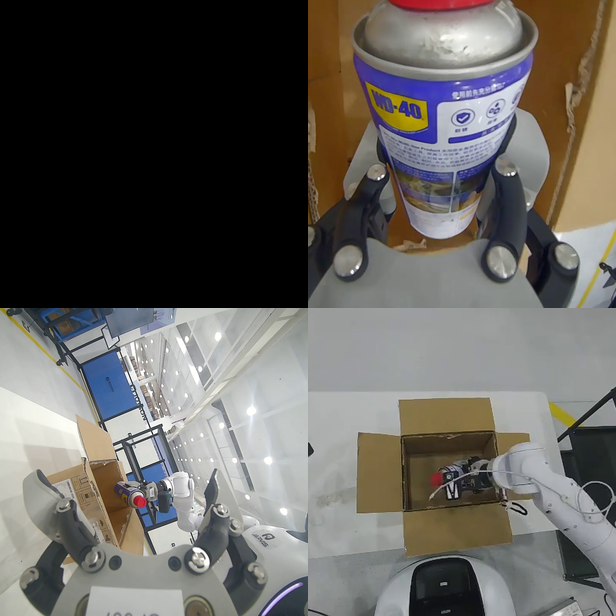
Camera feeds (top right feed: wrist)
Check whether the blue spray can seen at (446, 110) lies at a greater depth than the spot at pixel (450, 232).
no
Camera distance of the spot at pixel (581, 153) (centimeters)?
21.1 cm
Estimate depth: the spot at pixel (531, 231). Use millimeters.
88 mm
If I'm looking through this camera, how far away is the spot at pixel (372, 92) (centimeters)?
6.4 cm
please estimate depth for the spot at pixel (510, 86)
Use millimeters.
66 mm
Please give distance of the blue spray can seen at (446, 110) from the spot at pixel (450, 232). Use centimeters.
10.6 cm
